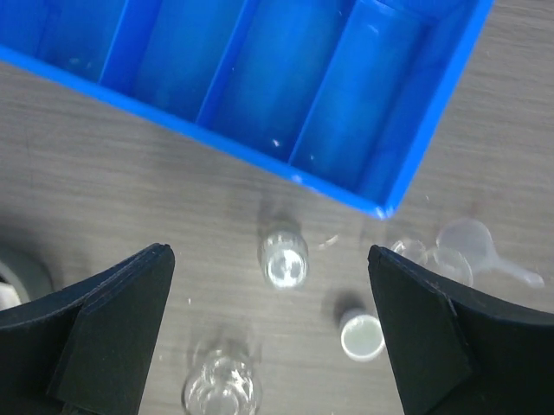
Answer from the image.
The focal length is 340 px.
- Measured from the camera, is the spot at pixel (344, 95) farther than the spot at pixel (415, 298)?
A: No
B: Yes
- B
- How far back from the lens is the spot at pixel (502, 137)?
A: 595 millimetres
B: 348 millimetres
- B
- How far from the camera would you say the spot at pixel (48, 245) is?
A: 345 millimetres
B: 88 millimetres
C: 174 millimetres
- A
